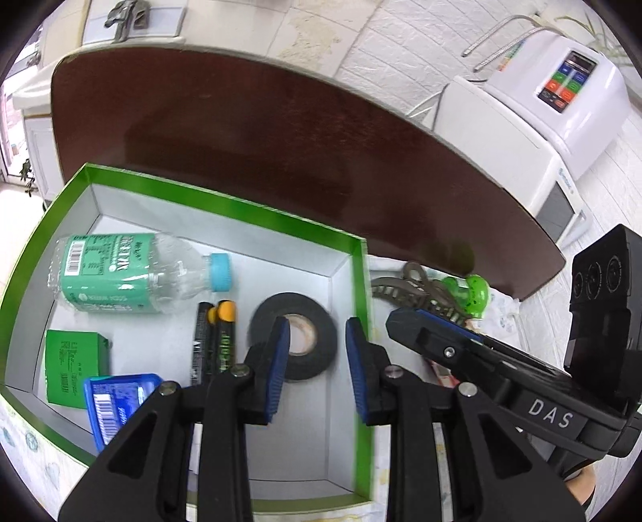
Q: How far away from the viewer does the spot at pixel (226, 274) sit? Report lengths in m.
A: 0.168 meters
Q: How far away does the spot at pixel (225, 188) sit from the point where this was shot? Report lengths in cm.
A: 19.0 centimeters
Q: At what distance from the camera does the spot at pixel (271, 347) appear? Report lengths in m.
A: 0.098 meters
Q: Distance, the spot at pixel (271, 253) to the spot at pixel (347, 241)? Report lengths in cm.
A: 6.5 centimeters
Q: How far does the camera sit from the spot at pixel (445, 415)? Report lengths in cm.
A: 6.3 centimeters
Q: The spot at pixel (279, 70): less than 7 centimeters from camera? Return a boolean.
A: false
